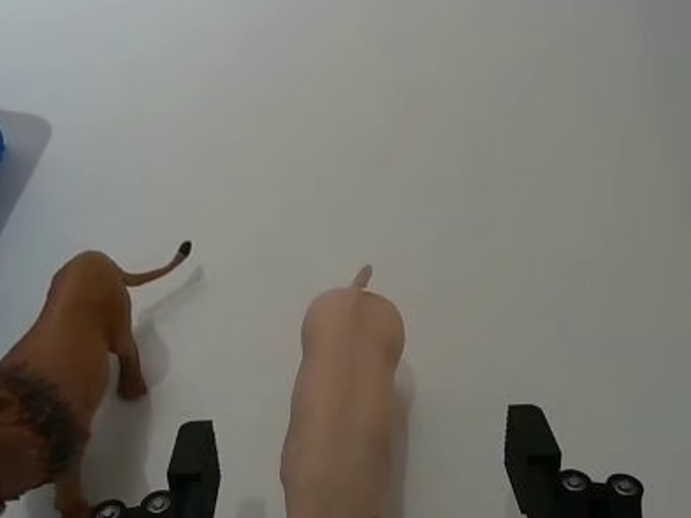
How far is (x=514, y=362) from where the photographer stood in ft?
0.782

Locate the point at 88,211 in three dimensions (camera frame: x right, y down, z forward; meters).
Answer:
(-0.104, -0.019, 0.279)

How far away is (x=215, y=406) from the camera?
0.743ft

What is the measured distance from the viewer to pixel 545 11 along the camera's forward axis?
36.8cm

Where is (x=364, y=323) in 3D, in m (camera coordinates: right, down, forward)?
(0.005, 0.018, 0.188)

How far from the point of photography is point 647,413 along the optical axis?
22.7 centimetres

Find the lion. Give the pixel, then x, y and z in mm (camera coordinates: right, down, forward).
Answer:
[27,399], at (-73, 32, 158)

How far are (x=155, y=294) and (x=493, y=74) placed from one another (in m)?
0.193

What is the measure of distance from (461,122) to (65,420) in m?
0.217

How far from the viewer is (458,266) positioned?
0.264 m

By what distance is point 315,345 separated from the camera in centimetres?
18.5

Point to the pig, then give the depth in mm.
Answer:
(341, 360), 180 mm

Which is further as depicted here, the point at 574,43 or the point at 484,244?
the point at 574,43

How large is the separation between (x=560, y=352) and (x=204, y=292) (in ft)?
0.423

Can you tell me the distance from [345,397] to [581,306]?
0.118 meters

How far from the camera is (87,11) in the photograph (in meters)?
0.367

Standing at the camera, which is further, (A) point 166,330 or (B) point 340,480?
(A) point 166,330

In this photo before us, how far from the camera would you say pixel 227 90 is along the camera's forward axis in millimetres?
327

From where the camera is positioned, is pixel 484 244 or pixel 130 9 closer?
pixel 484 244
